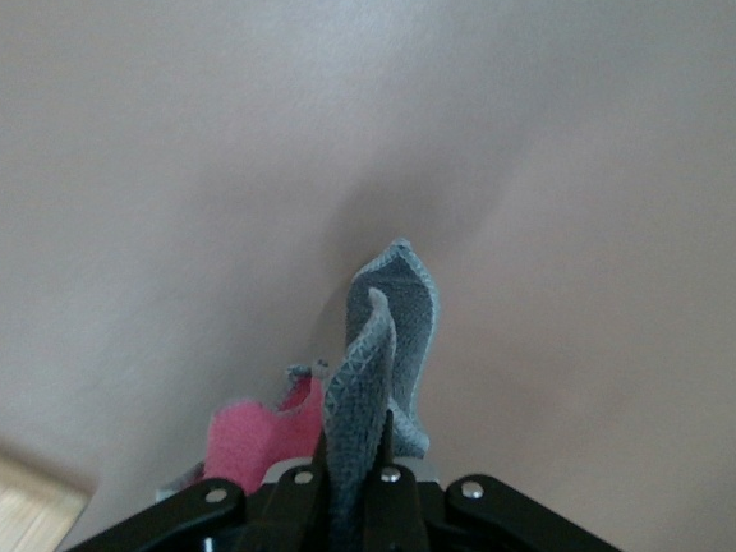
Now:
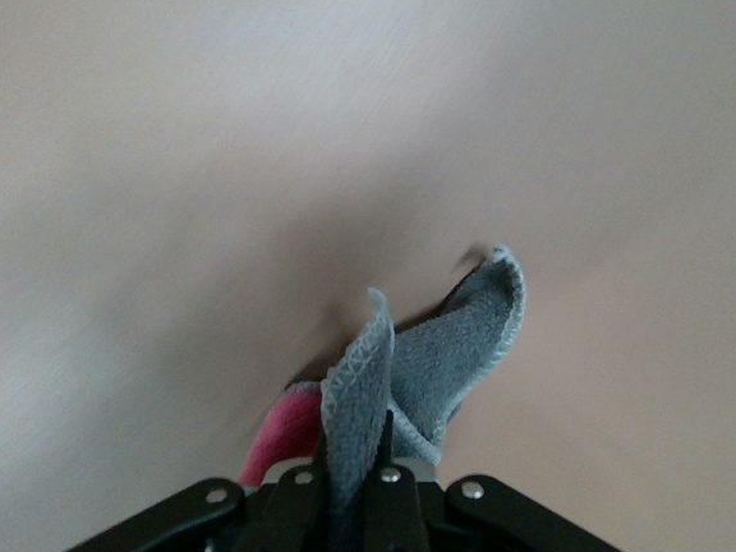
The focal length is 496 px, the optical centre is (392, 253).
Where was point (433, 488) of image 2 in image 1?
on the gripper
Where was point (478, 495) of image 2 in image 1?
on the gripper
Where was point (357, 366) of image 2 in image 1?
moved
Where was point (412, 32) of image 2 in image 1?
out of view
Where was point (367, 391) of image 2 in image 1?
moved
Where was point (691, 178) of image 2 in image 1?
out of view
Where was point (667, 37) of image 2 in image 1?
out of view
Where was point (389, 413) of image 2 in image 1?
on the gripper
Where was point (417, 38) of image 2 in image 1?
out of view
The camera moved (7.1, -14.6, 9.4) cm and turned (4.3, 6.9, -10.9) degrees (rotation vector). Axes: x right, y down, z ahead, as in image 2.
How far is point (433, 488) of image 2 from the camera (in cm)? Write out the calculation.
Match in image 1: it moves with the camera, so can't triangulate
Depth ≈ 11.9 cm
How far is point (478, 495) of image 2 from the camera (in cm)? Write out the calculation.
Match in image 1: it moves with the camera, so can't triangulate
Depth ≈ 10.7 cm
